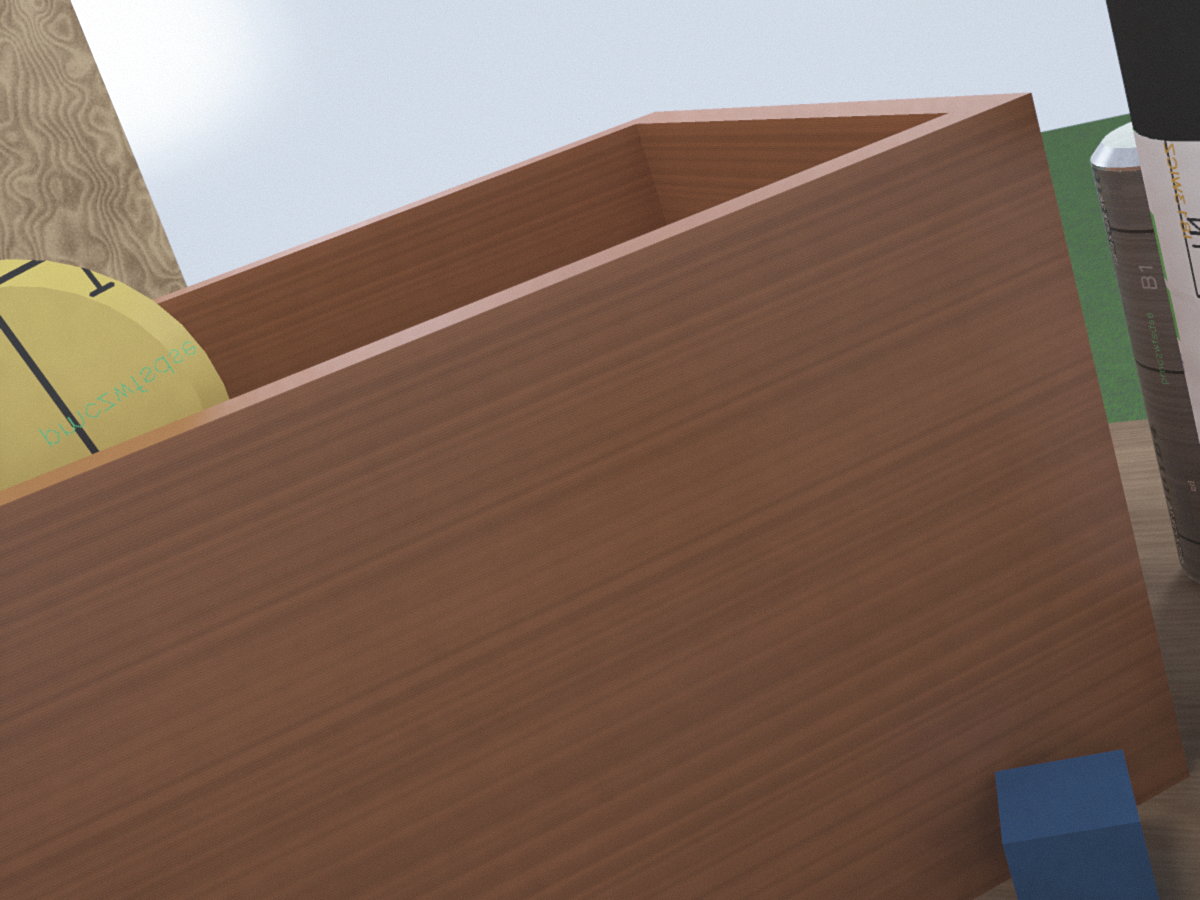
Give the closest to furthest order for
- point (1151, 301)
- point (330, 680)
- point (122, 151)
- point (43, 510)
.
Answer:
1. point (43, 510)
2. point (330, 680)
3. point (1151, 301)
4. point (122, 151)

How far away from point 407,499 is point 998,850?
167 millimetres

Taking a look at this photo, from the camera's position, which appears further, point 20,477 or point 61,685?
point 20,477

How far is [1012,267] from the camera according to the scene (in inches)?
13.47

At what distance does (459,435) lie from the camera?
0.303m

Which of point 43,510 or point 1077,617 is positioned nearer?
point 43,510

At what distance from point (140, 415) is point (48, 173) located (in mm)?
503

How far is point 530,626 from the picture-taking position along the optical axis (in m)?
0.315

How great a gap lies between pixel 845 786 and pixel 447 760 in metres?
0.092

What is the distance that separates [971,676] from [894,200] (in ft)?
0.355

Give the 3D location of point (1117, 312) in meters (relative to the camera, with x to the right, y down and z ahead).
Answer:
(0.956, -0.254, 2.953)

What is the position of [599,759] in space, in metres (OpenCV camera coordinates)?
(0.000, 0.063, 0.326)

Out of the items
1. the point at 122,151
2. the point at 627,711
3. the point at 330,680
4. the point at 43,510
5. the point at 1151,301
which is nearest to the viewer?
the point at 43,510

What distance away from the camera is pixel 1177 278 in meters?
0.340

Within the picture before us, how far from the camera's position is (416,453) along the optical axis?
301 millimetres

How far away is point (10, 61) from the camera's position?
2.491ft

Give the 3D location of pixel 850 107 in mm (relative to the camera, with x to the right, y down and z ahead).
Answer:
(62, -85, 396)

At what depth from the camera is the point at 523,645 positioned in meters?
0.315

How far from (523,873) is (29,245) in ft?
1.758

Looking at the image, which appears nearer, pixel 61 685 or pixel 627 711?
pixel 61 685

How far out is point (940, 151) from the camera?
33.1cm

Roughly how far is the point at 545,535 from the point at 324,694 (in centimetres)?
5.2

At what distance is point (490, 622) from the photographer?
1.024ft
